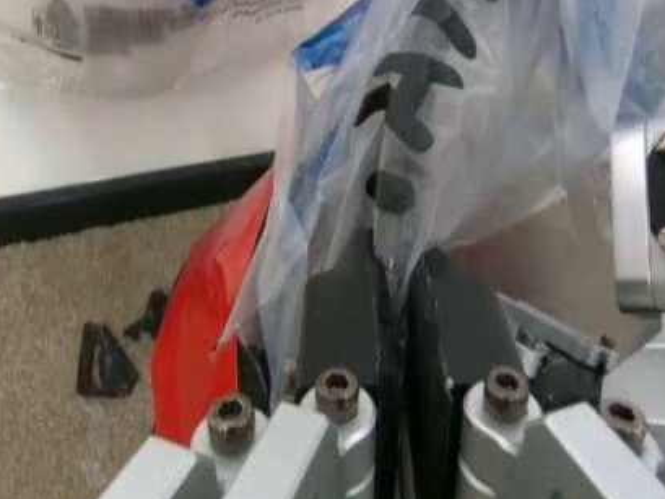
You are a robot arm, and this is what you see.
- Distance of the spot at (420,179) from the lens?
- The camera is 129 mm from the spot at (420,179).
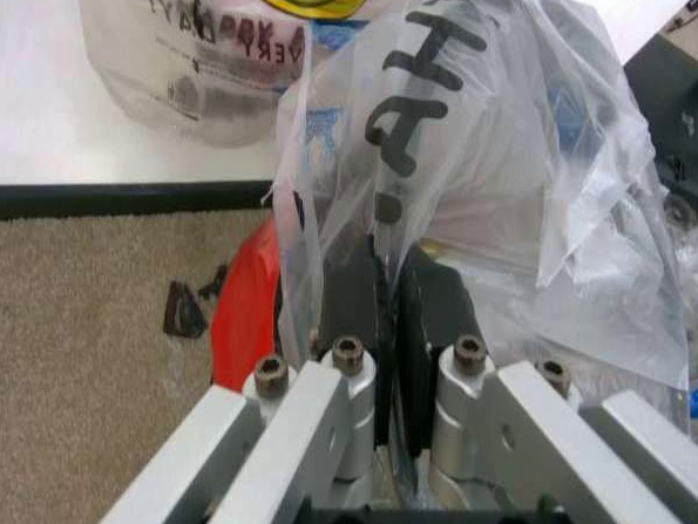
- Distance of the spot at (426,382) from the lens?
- The camera is 92 mm from the spot at (426,382).
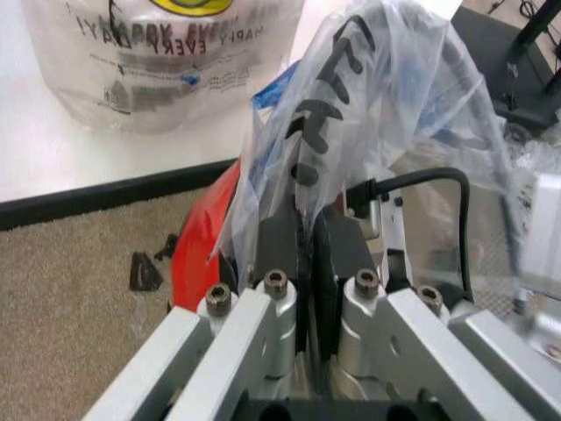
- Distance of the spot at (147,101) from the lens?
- The camera is 357 mm from the spot at (147,101).
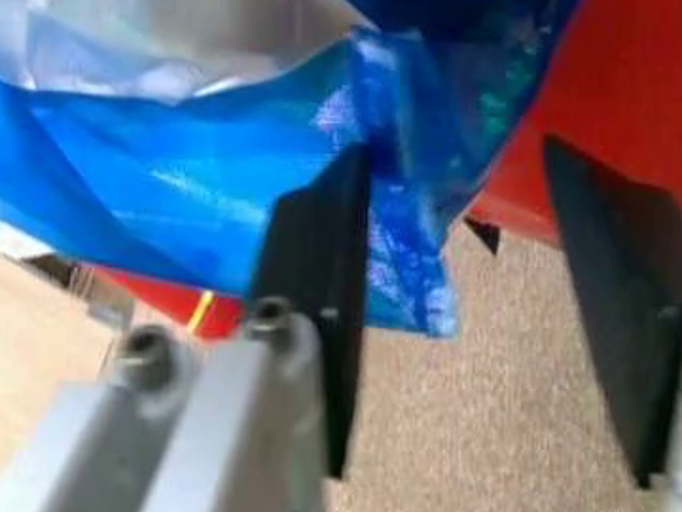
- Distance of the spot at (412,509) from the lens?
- The camera is 573 mm from the spot at (412,509).
